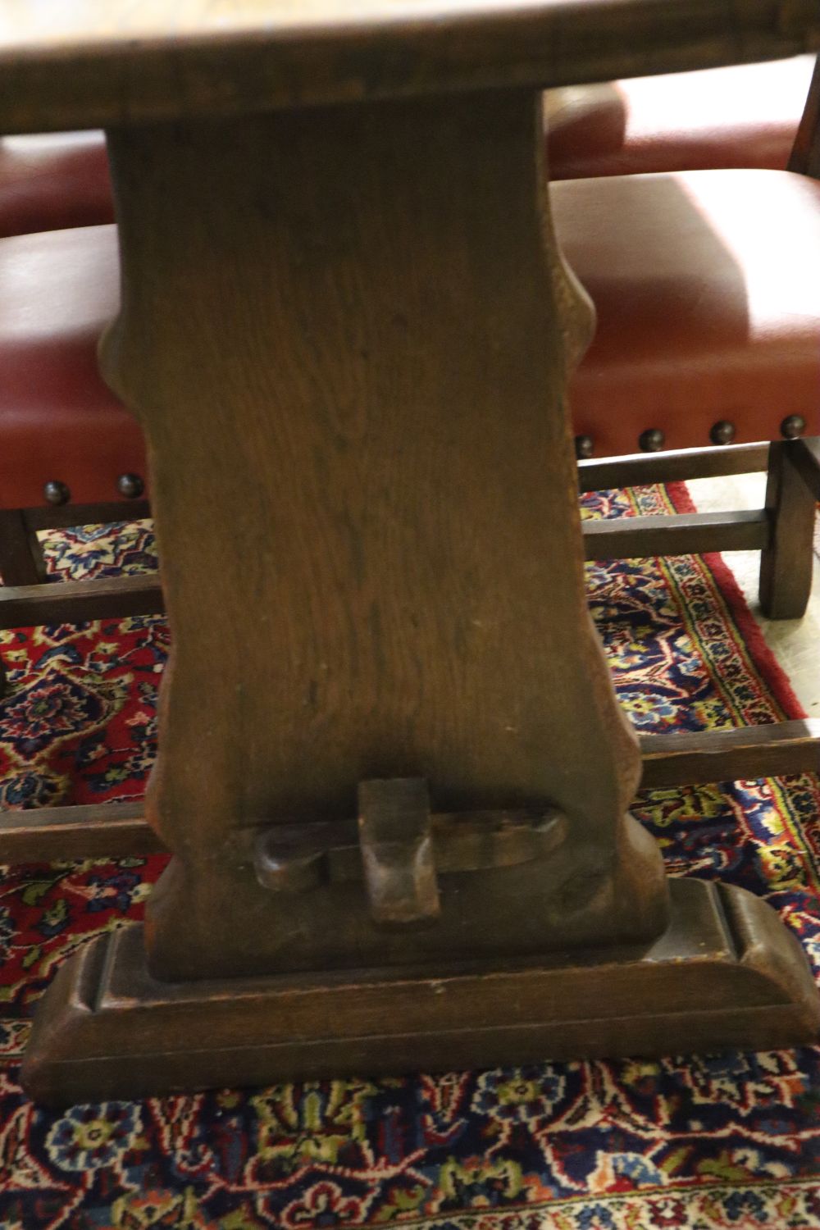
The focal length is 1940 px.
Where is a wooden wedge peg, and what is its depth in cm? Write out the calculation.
Pixel: (398, 850)
Edge pixels: (390, 779), (406, 924)
Span in the image = √((406 - 390)² + (924 - 779)²) = 146 px
Real span ≈ 10.0 cm
Depth = focal length · real span / span in the image = 1940 · 10.0 / 146 = 132.9 cm
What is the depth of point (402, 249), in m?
1.212
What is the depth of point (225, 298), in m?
1.221
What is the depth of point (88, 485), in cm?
146.7
